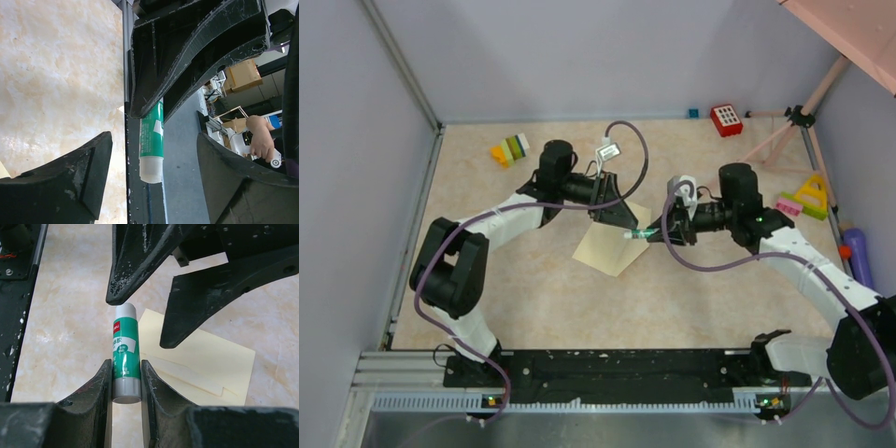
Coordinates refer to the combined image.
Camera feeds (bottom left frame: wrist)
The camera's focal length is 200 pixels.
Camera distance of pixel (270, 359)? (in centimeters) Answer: 38.3 centimeters
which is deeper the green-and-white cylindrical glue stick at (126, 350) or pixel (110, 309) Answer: pixel (110, 309)
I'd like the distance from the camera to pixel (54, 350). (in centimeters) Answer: 34.8 centimeters
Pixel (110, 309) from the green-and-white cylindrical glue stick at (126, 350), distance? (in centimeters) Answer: 27.6 centimeters
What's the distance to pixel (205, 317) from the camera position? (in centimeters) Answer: 16.2 centimeters
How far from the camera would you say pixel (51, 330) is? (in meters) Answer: 0.366 meters
